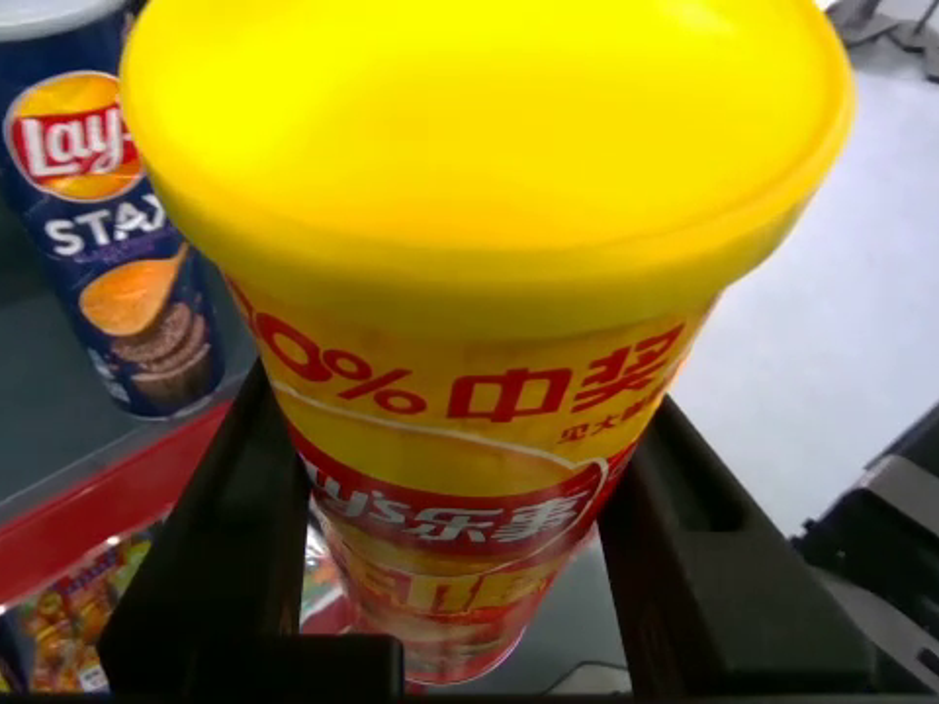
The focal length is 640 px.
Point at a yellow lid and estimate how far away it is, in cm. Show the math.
Position in the image: (464, 167)
Opposite edges: (149, 168), (826, 168)
Size in the image = 826 - 149 = 677 px
True size ≈ 5.2 cm
Depth = focal length · true size / size in the image = 640 · 5.2 / 677 = 4.9 cm
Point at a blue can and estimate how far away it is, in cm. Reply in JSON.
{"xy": [30, 51], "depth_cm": 19.6}
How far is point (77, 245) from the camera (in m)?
0.25
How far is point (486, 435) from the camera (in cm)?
6.1
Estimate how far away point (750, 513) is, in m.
0.08
